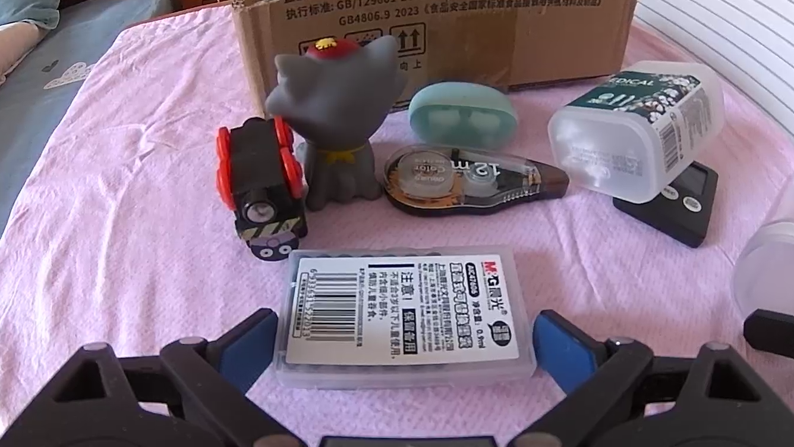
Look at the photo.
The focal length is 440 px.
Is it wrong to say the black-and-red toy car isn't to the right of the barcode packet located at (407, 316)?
no
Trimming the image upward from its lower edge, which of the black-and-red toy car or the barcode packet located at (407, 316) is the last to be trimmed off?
the black-and-red toy car
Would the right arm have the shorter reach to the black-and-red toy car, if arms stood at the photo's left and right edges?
no
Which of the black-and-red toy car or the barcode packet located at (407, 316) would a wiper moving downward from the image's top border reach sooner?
the black-and-red toy car
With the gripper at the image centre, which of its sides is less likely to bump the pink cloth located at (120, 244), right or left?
right
